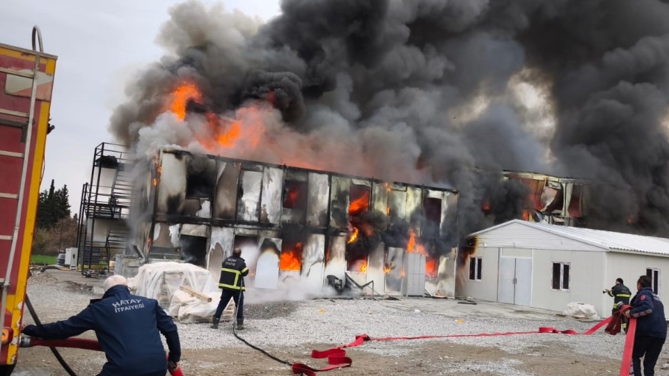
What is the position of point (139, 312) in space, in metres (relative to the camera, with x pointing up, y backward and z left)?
(-0.85, -4.01, 1.33)

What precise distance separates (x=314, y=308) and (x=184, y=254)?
5.86 m

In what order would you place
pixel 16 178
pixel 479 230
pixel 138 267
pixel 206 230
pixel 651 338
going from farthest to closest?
pixel 479 230 > pixel 206 230 > pixel 138 267 > pixel 651 338 > pixel 16 178

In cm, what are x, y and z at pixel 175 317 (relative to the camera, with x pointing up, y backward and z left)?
(-261, -1180, 319)

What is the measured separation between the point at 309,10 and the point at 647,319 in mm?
27428

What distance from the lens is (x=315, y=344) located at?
9753 mm

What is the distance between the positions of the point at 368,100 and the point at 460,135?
23.9ft

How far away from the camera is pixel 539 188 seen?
34.2 metres

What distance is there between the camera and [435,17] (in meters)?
36.1

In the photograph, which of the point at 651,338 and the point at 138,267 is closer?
the point at 651,338

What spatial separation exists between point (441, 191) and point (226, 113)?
408 inches

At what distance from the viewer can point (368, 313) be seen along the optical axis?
1555 cm

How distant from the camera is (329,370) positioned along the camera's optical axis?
737 cm

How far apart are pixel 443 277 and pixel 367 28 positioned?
15.3m

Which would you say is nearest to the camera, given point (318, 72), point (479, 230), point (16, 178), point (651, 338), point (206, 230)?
point (16, 178)

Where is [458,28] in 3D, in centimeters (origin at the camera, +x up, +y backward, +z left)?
(1037, -3689, -805)

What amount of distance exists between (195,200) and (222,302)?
979cm

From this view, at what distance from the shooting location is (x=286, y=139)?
26887mm

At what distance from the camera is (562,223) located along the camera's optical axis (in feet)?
112

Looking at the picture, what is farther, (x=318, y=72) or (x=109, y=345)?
(x=318, y=72)

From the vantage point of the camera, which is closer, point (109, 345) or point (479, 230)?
point (109, 345)

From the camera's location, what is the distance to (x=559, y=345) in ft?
36.0

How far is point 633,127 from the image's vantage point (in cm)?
3684
